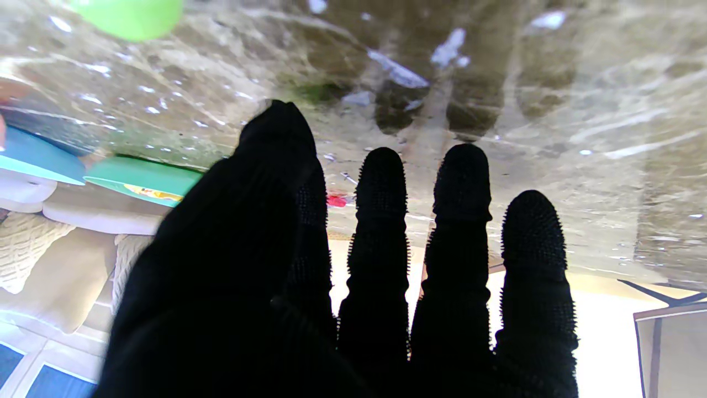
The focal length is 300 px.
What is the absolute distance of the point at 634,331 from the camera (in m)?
0.404

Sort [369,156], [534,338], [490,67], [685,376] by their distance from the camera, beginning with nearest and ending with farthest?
[490,67]
[534,338]
[369,156]
[685,376]

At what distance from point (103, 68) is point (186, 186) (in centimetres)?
14.0

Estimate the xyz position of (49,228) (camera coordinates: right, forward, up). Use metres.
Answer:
(-0.742, 0.715, -0.060)

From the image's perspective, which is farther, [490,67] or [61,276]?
[61,276]

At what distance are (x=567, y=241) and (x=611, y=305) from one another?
0.973ft

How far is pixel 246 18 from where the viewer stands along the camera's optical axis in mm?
71

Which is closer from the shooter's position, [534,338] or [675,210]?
[534,338]

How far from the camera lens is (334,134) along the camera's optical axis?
0.406 ft

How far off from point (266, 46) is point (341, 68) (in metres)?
0.020

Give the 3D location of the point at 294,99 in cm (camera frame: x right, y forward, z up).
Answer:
(-2.2, 10.3, 3.5)

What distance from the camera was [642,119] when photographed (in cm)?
7.9

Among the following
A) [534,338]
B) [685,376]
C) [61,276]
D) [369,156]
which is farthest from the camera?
[61,276]

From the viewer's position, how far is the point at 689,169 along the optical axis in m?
0.098

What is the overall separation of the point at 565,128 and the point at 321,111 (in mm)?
78

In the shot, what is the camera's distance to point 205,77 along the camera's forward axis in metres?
0.100

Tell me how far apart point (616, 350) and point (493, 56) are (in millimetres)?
506

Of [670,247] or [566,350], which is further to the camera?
[670,247]

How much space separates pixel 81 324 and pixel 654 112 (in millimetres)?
826

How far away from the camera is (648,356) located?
0.391 m

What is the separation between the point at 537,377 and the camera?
0.285ft

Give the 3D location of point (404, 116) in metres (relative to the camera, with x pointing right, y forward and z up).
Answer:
(0.015, 0.101, 0.029)

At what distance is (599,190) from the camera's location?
127 mm
